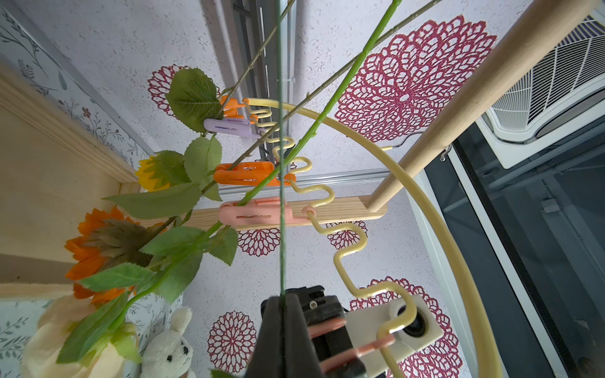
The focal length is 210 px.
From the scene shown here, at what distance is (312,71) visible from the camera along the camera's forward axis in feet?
1.585

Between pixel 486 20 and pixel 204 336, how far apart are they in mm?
1082

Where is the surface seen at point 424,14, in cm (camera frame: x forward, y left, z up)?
(40.1, -26.1, 30.9)

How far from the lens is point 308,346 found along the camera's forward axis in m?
0.065

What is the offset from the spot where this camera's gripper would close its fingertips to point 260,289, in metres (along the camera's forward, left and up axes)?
(0.679, 0.100, -0.300)

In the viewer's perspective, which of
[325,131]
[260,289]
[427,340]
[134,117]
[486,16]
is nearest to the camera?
[427,340]

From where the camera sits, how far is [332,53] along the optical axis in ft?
1.483

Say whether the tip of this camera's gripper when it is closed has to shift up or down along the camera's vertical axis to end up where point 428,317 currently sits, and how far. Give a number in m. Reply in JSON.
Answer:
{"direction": "down", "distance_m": 0.050}

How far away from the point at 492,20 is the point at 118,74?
777 millimetres

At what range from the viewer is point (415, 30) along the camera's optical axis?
16.64 inches

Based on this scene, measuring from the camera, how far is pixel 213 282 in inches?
31.07

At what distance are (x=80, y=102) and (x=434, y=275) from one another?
111.3 cm

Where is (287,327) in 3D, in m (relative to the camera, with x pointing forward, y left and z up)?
(0.074, 0.000, -0.046)

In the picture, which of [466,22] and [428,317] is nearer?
[428,317]

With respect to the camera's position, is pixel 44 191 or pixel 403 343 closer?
pixel 403 343

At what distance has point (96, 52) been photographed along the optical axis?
407 millimetres

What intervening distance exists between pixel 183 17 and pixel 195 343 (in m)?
0.855

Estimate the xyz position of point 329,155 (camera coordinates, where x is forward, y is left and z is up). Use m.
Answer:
(0.809, -0.160, 0.113)

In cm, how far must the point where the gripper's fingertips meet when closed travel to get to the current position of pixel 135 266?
14.6

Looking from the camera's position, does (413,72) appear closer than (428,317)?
No

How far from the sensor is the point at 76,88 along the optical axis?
399 millimetres

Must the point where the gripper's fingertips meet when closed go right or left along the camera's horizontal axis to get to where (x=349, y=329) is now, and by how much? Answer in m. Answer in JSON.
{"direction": "right", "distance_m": 0.052}

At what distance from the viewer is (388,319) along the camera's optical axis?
0.179 m

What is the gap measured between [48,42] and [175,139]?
30.6 centimetres

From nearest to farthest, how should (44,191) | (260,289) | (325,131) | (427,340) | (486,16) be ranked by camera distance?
1. (427,340)
2. (44,191)
3. (486,16)
4. (325,131)
5. (260,289)

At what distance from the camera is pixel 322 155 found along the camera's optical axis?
2.618 feet

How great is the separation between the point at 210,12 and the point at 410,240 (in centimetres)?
91.6
